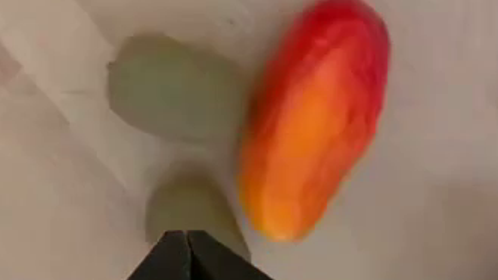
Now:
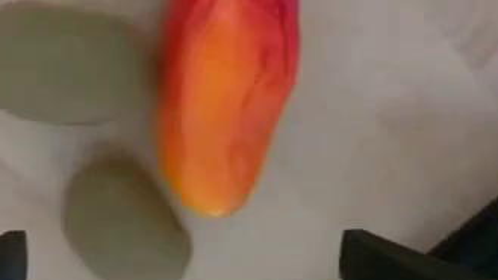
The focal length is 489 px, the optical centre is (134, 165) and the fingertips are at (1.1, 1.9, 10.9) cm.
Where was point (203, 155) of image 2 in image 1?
[281, 188]
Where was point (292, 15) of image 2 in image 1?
[380, 86]
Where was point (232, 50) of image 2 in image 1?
[325, 105]
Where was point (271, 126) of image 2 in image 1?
[343, 174]
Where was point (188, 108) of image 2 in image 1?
[276, 146]
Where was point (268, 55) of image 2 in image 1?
[354, 115]
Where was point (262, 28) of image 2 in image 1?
[354, 91]
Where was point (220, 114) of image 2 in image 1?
[303, 157]
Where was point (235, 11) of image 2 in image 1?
[334, 74]
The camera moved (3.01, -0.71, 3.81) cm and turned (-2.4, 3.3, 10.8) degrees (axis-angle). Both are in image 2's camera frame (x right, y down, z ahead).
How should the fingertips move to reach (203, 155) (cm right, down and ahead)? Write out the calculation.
Same point in image 1: (281, 188)
Lens distortion: small
With the camera's turn undone = (281, 188) rotated by (2.4, -3.3, -10.8) degrees = (251, 143)
Shift in x = 251 - 203 = 48 px
Pixels from centre = 251 - 134 = 117 px
Depth = (focal length * move right - pixels from centre * move ahead) / shift = (489 * 3.01 - 117 * 3.81) / 48 = (1471.89 - 445.77) / 48 = 1026.12 / 48 = 21.4 cm
Right of the camera = (x - centre x) * depth / focal length = (203 - 134) * 21.4 / 489 = 3.0 cm
Down from the camera = (y - centre y) * depth / focal length = (155 - 165) * 21.4 / 489 = -0.4 cm
From the fingertips = (right, down, depth) - fingertips = (3.0, -0.4, 21.4) - (1.1, 1.9, 10.9) = (1.9, -2.3, 10.5) cm
Would the fingertips close on that exact spot? no
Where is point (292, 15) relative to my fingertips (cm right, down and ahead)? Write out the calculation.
Same point in image 1: (380, 86)
Lens distortion: small
With the camera's turn undone = (380, 86) rotated by (2.4, -3.3, -10.8) degrees = (327, 26)
Shift in x = 327 - 292 = 35 px
Pixels from centre = 327 - 134 = 193 px
Depth = (focal length * move right - pixels from centre * move ahead) / shift = (489 * 3.01 - 193 * 3.81) / 35 = (1471.89 - 735.33) / 35 = 736.56 / 35 = 21.0 cm
Right of the camera = (x - centre x) * depth / focal length = (292 - 134) * 21.0 / 489 = 6.8 cm
Down from the camera = (y - centre y) * depth / focal length = (15 - 165) * 21.0 / 489 = -6.4 cm
From the fingertips = (right, down, depth) - fingertips = (6.8, -6.4, 21.0) - (1.1, 1.9, 10.9) = (5.7, -8.3, 10.1) cm
Would the fingertips close on that exact spot? no
